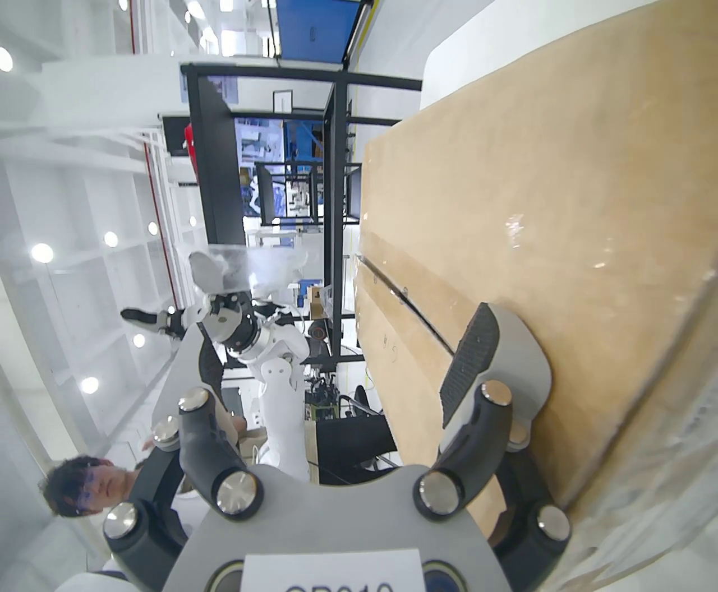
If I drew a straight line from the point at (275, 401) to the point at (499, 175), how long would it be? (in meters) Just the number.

0.472

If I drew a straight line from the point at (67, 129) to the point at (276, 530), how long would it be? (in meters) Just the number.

4.884

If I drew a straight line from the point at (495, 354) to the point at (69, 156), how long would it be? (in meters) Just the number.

4.908

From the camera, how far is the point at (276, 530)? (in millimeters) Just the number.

52

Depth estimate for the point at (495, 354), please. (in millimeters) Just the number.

76

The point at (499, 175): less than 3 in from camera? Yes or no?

no

